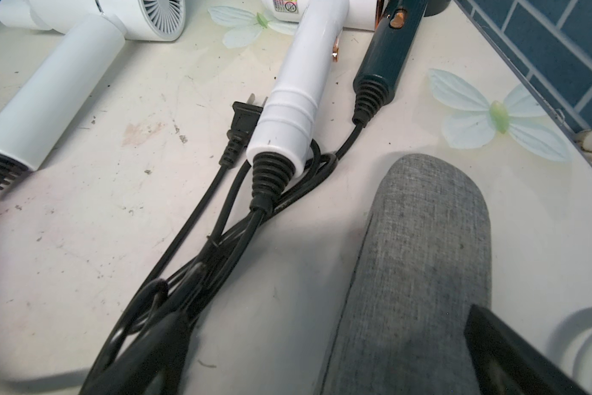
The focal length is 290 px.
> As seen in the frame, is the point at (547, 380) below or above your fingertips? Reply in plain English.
In the frame, the point at (547, 380) is below the fingertips.
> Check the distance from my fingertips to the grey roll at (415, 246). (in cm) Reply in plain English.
Estimated at 5.4 centimeters.
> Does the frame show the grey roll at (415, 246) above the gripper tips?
Yes.
